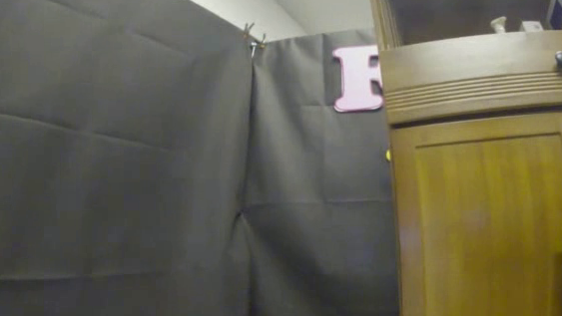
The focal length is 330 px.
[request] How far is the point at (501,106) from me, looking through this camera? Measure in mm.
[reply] about 237 millimetres
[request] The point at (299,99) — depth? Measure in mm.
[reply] about 732 millimetres
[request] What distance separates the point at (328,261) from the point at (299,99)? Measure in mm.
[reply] about 423 millimetres
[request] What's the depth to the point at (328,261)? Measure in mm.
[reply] about 653 millimetres
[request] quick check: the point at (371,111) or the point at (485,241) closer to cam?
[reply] the point at (485,241)
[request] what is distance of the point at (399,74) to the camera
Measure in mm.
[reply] about 293 millimetres
